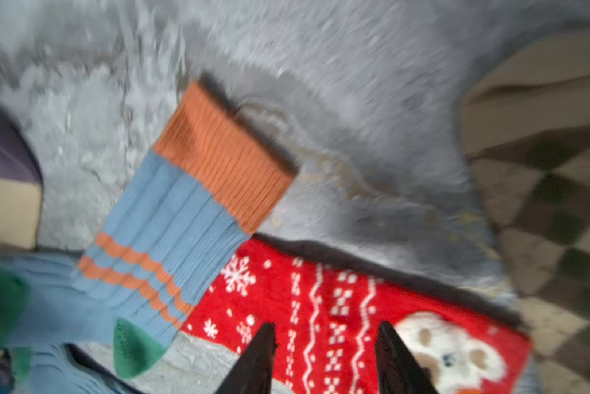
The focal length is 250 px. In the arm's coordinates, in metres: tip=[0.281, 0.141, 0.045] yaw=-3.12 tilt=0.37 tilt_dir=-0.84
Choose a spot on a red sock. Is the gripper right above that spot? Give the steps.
Red sock: at (328, 307)
Where the gripper would land: (347, 291)
Offset right in the picture ≈ -0.010 m
Offset up in the picture ≈ -0.009 m
Picture right, in the arm's axes = (cos(yaw), sin(yaw)) = (cos(-3.12), sin(-3.12)) = (-1.000, -0.022)
Picture up, in the arm's axes = (-sin(yaw), cos(yaw)) = (0.022, -1.000)
Move = offset right × picture right + offset up × picture up = -0.010 × (-1.000, -0.022) + (-0.009) × (0.022, -1.000) = (0.010, 0.009) m
Target = tip + move = (0.281, 0.141) + (0.010, 0.009) = (0.291, 0.150) m
Distance to move = √(0.010² + 0.009²) = 0.013 m
Lined up (within 0.02 m)? 0.013 < 0.02, so yes
